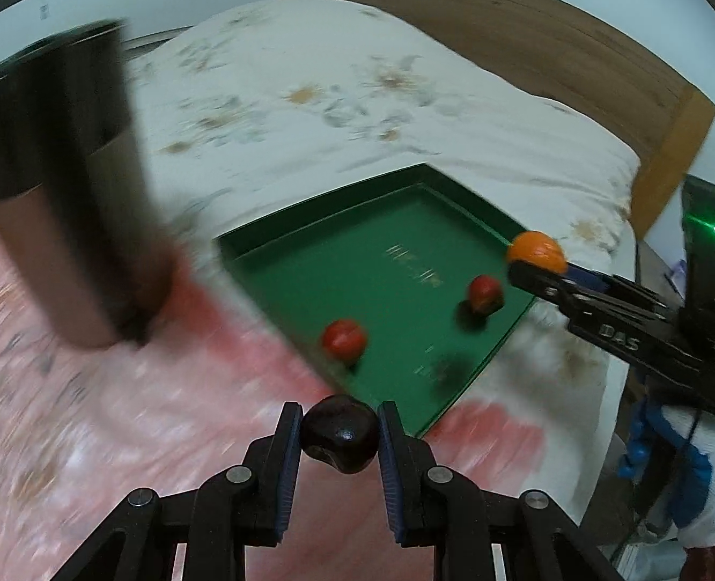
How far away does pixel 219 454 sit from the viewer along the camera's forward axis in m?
0.165

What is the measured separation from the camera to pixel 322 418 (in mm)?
107

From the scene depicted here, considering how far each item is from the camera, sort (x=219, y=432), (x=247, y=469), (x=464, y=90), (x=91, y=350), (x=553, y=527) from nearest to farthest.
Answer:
(x=553, y=527) < (x=247, y=469) < (x=219, y=432) < (x=91, y=350) < (x=464, y=90)

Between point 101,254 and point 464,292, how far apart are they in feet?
0.994

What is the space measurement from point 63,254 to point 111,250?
3.6 centimetres

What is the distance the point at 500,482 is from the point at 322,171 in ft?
1.235

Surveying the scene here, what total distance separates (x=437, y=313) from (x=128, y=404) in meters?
0.257

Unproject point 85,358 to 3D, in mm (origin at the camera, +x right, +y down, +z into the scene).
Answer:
(-220, 48, 195)

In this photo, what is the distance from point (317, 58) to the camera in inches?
23.34

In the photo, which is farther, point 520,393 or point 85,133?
point 520,393

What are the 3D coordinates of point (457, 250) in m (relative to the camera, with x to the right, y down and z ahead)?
(0.109, -0.045, 0.347)

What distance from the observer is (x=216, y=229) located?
0.301 meters

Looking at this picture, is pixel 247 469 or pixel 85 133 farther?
pixel 85 133

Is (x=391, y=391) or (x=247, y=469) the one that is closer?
(x=247, y=469)

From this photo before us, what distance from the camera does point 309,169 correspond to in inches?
15.48

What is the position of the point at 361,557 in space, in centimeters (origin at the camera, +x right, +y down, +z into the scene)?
(0.5, 14.1, 13.4)

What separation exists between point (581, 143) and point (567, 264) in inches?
20.80

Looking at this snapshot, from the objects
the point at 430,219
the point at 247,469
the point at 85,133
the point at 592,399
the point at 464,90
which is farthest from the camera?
the point at 464,90

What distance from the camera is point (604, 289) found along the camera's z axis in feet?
0.626

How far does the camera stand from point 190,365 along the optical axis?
0.208 metres

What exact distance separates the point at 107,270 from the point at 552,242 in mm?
306

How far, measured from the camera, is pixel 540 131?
1.780ft

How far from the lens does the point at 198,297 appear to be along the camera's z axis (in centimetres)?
24.7
